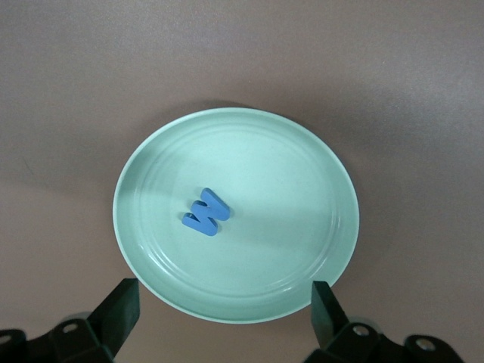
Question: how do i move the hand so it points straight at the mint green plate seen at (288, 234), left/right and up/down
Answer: 5.0 cm right / 0.8 cm up

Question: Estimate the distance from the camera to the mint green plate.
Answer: About 26.5 cm

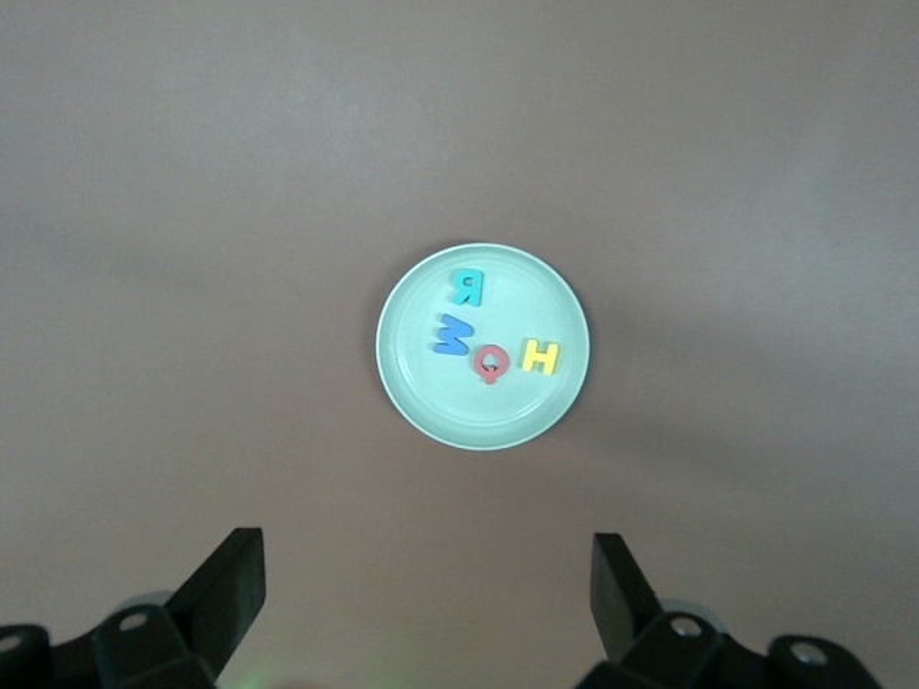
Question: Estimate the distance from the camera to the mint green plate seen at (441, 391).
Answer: About 55.8 cm

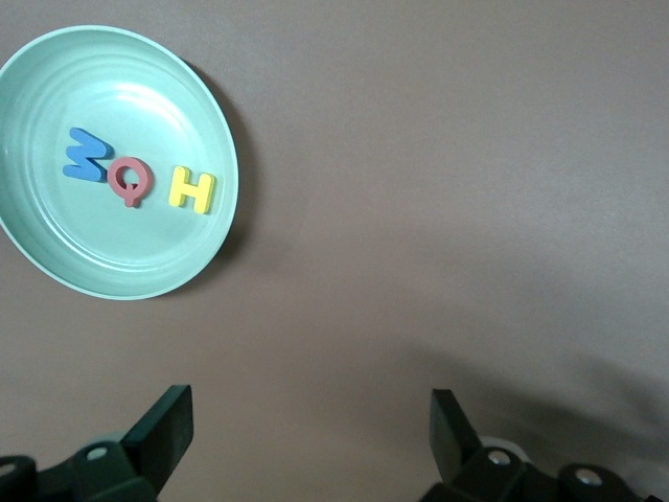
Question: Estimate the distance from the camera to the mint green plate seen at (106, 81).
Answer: About 30.7 cm

